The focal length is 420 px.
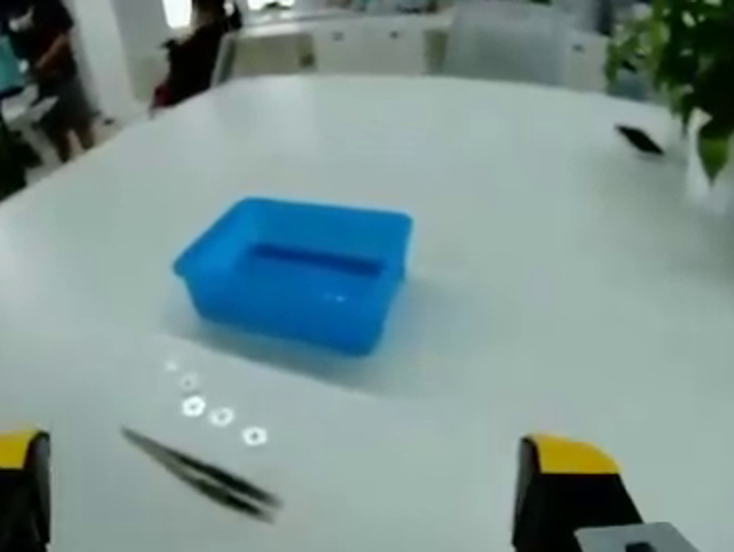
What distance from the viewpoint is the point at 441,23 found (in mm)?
2379

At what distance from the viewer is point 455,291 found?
364mm

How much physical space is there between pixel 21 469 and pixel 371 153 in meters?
0.597

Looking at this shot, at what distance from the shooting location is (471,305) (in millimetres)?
349

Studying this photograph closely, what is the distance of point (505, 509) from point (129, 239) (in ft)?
1.546

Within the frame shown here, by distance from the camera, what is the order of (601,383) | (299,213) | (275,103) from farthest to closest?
(275,103)
(299,213)
(601,383)

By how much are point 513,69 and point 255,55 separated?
8.489 feet

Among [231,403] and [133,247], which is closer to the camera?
[231,403]

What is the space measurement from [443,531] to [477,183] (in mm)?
418

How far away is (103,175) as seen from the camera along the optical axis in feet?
2.050

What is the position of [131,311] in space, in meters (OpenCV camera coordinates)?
(-0.215, 0.037, 0.348)

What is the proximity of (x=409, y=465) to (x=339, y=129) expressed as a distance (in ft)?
1.966

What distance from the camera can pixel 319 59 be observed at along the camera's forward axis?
102.69 inches

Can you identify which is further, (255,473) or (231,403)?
(231,403)

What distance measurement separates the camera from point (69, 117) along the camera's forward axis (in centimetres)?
190.7

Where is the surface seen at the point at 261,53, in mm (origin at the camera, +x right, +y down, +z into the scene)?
(-848, -1903, 3182)

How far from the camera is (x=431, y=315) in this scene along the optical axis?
1.126ft

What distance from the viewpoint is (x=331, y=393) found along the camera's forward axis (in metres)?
0.284

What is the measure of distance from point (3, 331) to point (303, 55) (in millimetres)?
3538

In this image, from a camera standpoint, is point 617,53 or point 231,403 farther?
point 617,53

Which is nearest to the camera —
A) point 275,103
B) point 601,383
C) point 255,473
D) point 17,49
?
point 255,473

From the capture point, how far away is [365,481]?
0.232 metres

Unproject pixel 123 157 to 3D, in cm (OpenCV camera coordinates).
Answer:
(-45.9, -22.4, 68.8)
